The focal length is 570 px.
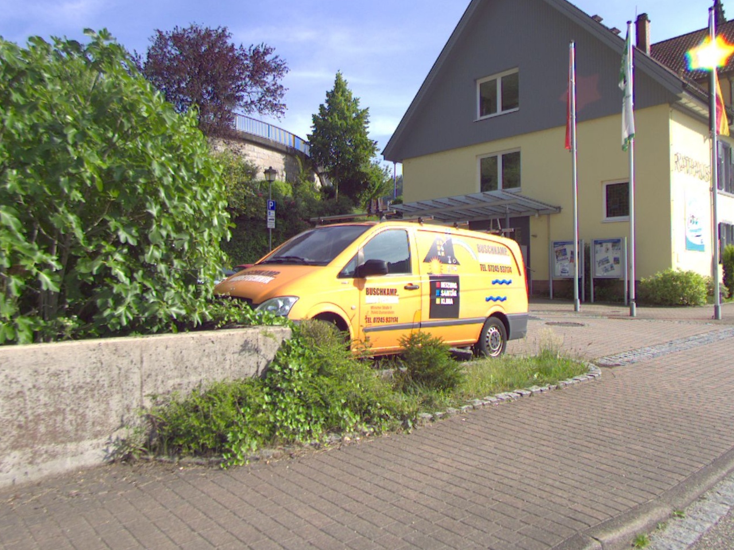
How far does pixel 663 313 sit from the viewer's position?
16410mm

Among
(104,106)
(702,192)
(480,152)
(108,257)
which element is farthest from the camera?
(480,152)

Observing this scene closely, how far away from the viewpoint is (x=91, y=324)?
172 inches

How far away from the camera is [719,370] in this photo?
8.24 metres

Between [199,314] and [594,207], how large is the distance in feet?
65.2

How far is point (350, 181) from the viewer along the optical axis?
135 feet

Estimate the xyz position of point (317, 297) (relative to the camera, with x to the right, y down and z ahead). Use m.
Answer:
(-0.55, 0.24, 6.14)

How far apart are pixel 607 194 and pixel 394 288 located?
1979 cm

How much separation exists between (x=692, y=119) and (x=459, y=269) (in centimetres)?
1785

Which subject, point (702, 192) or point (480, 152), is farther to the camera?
point (480, 152)

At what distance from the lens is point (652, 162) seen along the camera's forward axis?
67.4 feet

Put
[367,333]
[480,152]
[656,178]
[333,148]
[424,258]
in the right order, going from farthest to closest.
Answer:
[333,148] → [480,152] → [656,178] → [424,258] → [367,333]

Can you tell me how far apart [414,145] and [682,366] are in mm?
20841

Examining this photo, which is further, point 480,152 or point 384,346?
point 480,152

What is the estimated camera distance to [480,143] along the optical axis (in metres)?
25.4

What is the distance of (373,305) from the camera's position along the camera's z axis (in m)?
6.67

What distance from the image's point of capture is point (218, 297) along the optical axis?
6.69 metres

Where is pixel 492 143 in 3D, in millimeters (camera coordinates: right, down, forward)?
(5327, -5471, 25042)

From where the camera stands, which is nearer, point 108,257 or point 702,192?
point 108,257

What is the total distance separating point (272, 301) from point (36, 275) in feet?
8.59

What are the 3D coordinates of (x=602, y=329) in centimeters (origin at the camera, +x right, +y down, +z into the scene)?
(502, 112, 1276)

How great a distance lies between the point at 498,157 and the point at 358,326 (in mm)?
19914

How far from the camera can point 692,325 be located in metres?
13.8
